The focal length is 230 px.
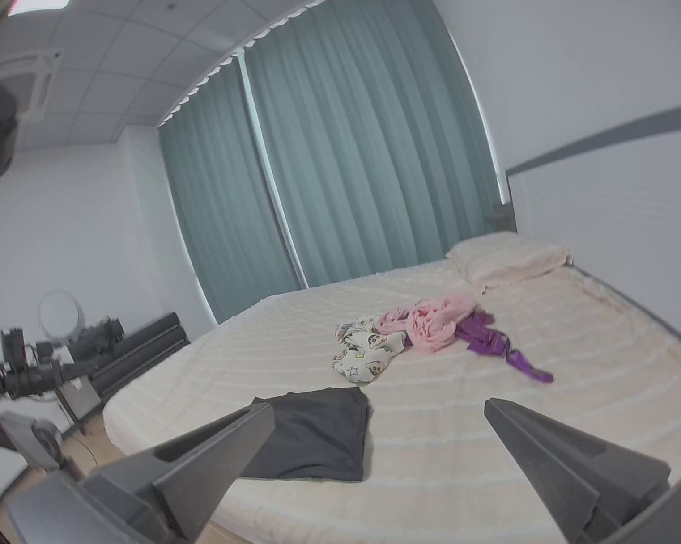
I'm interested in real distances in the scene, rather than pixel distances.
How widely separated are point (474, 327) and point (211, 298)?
9.859 feet

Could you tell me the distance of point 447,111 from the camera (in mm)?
1390

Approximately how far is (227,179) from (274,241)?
832mm

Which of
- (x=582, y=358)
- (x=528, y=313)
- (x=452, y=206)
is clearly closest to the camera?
(x=582, y=358)

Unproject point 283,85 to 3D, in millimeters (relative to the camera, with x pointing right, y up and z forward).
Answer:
(-549, 1645, 1740)

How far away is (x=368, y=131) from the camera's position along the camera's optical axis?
1.627 metres

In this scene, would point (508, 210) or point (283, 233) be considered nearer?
point (508, 210)

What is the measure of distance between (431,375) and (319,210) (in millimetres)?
1712

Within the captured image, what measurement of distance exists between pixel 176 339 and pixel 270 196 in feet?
6.291

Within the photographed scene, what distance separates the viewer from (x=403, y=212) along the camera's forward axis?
170.7cm

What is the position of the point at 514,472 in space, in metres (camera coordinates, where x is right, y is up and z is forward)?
(0.226, -0.268, 0.187)

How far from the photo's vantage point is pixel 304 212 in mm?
2005

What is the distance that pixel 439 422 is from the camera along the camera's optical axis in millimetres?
331

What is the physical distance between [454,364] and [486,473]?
0.888ft

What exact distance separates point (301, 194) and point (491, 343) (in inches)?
73.31

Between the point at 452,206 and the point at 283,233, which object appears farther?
the point at 283,233

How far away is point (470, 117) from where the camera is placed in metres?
1.344

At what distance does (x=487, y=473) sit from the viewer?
0.207 metres

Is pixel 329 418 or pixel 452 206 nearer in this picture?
pixel 329 418

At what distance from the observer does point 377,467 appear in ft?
0.945

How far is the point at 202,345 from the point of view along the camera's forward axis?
1.200 metres

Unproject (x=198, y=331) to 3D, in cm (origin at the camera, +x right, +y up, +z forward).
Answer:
(-179.5, -71.0, 264.1)

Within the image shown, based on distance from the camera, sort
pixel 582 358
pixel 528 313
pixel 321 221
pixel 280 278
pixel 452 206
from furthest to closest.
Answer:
pixel 280 278
pixel 321 221
pixel 452 206
pixel 528 313
pixel 582 358
